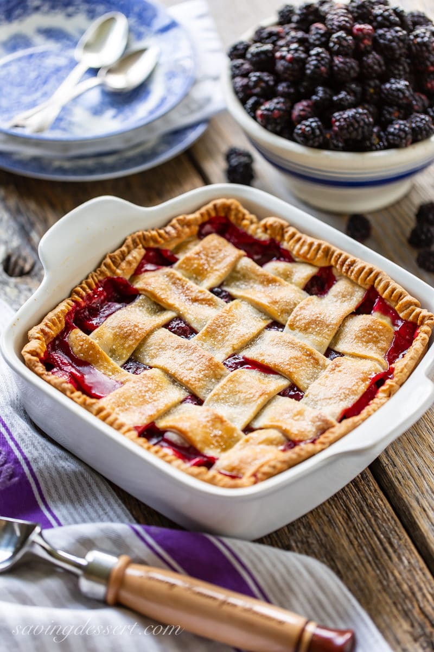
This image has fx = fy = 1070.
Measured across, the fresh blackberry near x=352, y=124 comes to 2.2 cm.
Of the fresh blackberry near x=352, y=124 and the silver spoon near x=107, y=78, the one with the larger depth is the silver spoon.
